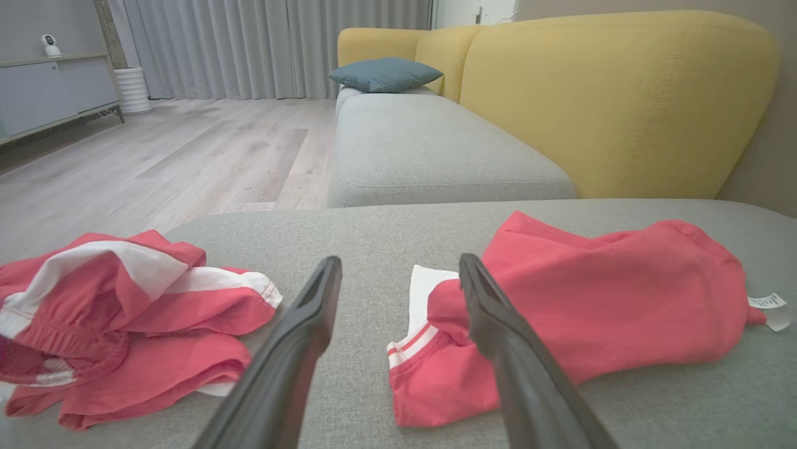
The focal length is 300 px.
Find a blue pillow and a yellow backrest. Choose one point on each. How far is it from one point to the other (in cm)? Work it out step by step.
Blue pillow: at (385, 74), depth ≈ 157.2 cm
Yellow backrest: at (610, 106), depth ≈ 63.9 cm
Offset across the image ≈ 77.2 cm
Depth offset = 157.2 − 63.9 = 93.3 cm
Straight-line distance = √(offset across the image² + depth offset²) = √(77.2² + 93.3²) = 121.1 cm
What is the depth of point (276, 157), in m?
1.72
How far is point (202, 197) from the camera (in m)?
1.27
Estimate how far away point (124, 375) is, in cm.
20.5
